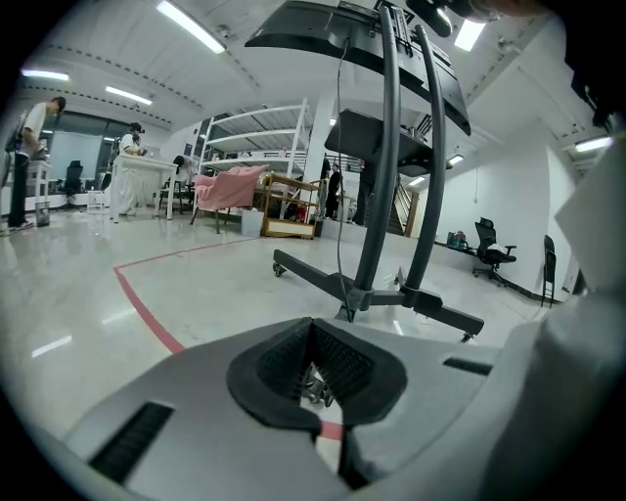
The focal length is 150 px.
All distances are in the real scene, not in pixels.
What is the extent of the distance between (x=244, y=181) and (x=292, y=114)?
1.516 m

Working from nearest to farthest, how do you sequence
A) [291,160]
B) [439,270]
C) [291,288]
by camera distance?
[291,288] → [439,270] → [291,160]

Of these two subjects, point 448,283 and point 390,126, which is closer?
point 390,126

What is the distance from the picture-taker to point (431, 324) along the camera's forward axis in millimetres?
446

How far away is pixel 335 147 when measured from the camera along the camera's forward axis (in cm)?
49.5

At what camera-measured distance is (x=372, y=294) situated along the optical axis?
0.383 m

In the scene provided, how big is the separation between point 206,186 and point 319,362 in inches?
77.40

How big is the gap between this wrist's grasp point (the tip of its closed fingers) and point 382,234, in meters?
0.312

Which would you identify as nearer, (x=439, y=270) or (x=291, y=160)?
(x=439, y=270)

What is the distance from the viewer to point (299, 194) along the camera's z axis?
211.2 centimetres

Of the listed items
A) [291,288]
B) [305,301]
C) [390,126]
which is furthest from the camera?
[291,288]

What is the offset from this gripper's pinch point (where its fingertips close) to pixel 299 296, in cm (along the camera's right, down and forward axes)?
(-5.3, 12.7, 43.5)

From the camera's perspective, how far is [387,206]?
338mm

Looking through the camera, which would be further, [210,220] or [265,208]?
[210,220]

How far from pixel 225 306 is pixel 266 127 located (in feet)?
10.237

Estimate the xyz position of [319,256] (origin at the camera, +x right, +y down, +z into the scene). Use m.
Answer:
(0.061, 0.059, 1.179)

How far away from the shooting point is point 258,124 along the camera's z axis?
2146 millimetres

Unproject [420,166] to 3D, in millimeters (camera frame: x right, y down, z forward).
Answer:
(397, -304, 430)

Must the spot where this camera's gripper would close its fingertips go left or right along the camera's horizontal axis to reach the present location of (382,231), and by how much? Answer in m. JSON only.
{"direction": "right", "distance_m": 0.172}

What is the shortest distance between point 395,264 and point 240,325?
4.771ft

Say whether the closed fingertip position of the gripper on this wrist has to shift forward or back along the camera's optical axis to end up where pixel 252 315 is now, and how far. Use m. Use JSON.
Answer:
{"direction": "forward", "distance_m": 0.282}

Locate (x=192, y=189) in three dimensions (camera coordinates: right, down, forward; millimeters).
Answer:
(-2562, -1293, 2539)

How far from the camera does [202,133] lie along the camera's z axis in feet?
12.791

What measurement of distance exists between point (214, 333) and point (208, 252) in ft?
2.116

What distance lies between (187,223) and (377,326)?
2.176 m

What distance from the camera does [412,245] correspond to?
2076 millimetres

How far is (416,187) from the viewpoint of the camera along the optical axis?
14.458 feet
